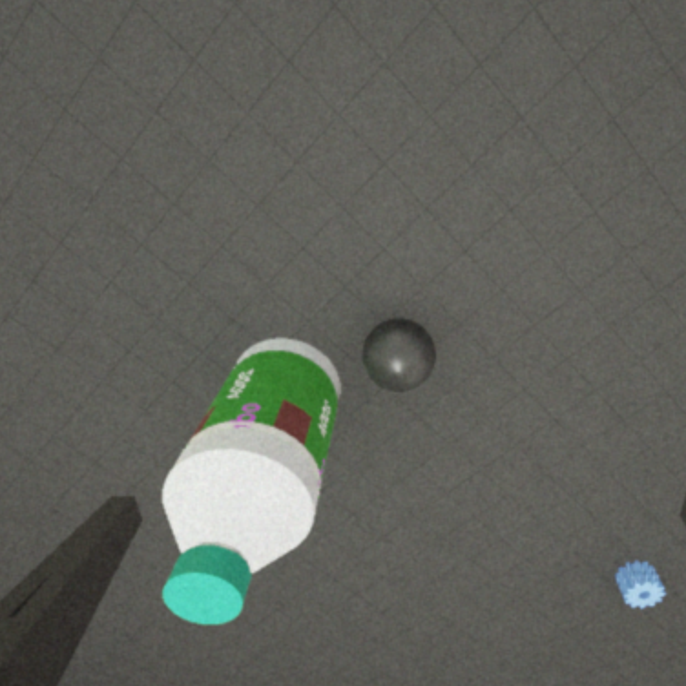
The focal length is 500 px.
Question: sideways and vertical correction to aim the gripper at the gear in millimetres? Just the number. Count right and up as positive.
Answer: 181, -275

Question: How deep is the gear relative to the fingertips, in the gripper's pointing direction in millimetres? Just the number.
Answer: 194

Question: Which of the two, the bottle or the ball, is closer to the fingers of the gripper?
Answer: bottle

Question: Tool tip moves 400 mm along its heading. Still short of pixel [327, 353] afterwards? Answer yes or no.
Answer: No

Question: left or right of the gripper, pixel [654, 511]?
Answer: right

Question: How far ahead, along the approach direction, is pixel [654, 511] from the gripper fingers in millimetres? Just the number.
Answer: 213

